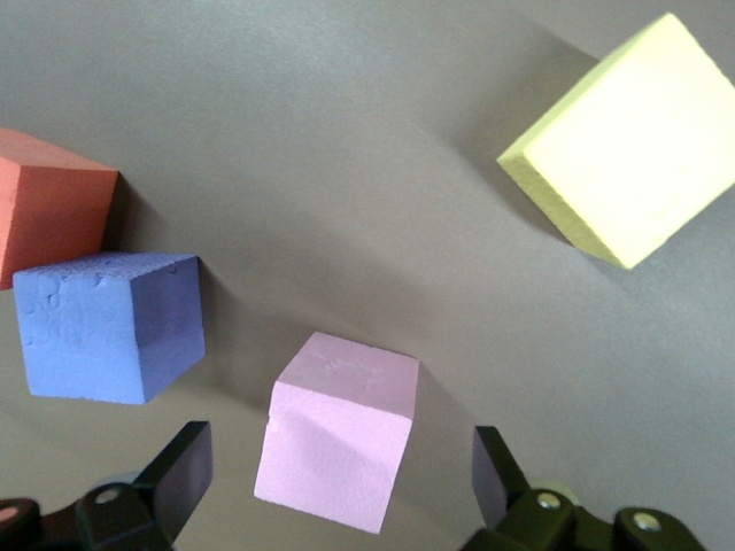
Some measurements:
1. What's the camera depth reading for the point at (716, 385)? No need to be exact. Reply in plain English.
The distance from the camera to the point at (716, 385) is 22 centimeters.
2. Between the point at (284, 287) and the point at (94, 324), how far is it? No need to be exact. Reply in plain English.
The estimated distance from the point at (284, 287) to the point at (94, 324) is 9 centimeters.
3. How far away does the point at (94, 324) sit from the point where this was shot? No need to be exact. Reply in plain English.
Along the camera's viewing axis, the point at (94, 324) is 20 centimeters out.
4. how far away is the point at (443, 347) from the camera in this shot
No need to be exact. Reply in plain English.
From the lens, the point at (443, 347) is about 24 centimeters away.
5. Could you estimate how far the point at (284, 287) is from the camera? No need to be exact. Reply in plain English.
The point at (284, 287) appears at a camera distance of 24 centimeters.
